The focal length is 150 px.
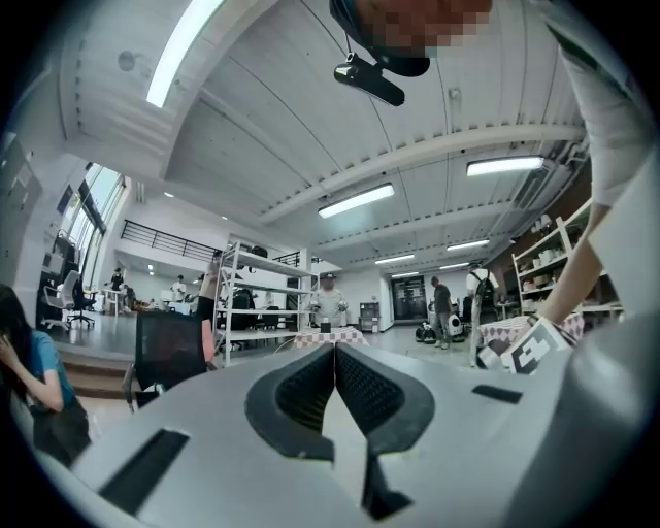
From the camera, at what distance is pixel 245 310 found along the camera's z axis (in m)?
1.969

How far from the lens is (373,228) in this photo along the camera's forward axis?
3651 mm

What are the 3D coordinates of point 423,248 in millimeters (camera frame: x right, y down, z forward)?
(2963, -600, 4625)

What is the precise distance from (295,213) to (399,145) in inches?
87.17

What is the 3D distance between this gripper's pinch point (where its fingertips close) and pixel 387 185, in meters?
2.144

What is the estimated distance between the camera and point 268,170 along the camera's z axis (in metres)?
1.927

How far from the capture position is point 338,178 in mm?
2010

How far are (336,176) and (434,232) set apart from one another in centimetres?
313.1

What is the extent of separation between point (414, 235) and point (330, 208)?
2.747 meters

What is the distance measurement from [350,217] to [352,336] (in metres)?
2.353

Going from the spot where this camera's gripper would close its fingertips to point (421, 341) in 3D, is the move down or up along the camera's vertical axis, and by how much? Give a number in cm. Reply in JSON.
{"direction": "down", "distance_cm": 209.8}

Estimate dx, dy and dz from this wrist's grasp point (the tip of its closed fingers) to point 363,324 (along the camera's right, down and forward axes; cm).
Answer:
(126.9, 234.7, 599.8)

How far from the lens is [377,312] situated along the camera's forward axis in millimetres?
5879

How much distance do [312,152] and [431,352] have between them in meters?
4.255

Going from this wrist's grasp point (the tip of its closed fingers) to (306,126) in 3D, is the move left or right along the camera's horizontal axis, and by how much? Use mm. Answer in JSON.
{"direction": "left", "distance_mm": 290}

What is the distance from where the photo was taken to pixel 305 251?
410.3 cm

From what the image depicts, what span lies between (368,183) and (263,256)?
2.152 meters

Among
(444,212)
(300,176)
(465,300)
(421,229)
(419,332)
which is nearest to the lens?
(300,176)

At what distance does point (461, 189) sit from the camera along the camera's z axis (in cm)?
210.4

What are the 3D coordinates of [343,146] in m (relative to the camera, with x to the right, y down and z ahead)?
(0.139, -1.466, 1.620)

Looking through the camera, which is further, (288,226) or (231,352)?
(288,226)

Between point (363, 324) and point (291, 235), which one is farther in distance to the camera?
point (363, 324)

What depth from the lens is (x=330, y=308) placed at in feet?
8.406

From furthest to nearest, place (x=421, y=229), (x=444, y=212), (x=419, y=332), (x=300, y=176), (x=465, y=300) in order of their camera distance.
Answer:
1. (x=465, y=300)
2. (x=419, y=332)
3. (x=421, y=229)
4. (x=444, y=212)
5. (x=300, y=176)

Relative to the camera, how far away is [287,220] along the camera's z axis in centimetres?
323.6

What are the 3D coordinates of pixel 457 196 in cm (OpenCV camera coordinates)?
(233.8, -131.4, 229.6)

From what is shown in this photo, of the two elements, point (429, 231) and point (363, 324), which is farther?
point (363, 324)
